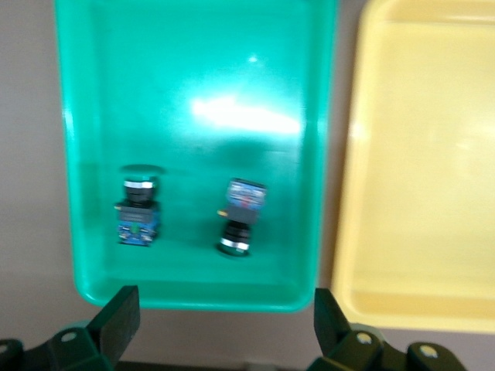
The yellow tray located at [414, 259] lies roughly 0.260 metres from the fingertips.
